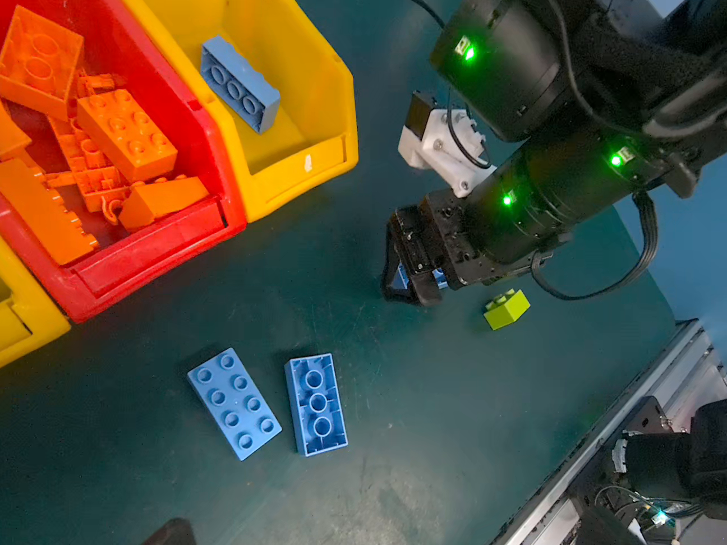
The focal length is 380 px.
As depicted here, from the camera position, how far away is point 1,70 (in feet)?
0.76

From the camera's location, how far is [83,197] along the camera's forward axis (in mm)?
249

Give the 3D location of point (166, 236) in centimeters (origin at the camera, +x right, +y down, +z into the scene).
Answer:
(-12.0, -1.9, 23.9)

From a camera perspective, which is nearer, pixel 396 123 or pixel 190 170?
pixel 190 170

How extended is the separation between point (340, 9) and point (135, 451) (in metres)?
0.44

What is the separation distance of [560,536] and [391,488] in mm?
186

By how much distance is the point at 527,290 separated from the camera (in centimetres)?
42.1

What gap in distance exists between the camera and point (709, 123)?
0.14 metres

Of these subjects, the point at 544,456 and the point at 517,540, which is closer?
the point at 517,540

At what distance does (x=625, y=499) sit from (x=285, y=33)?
0.52m

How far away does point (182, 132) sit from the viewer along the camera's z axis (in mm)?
248

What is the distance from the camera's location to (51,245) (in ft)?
0.71

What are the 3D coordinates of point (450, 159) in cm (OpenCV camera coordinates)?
(6.5, -7.6, 28.2)

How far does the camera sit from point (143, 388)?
0.24 m

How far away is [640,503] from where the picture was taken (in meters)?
0.35

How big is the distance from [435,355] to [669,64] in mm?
251

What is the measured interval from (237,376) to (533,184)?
210 mm

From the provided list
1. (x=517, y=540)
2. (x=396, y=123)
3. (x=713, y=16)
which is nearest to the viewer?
(x=713, y=16)

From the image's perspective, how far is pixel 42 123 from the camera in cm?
26.6

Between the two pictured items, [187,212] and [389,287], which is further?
[389,287]

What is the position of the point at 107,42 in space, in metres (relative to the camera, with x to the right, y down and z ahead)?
(-0.156, -0.130, 0.252)

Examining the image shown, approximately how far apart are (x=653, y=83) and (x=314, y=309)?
24.2cm

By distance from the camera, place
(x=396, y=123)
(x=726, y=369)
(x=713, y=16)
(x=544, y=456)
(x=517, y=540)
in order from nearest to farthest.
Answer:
(x=713, y=16), (x=517, y=540), (x=544, y=456), (x=396, y=123), (x=726, y=369)
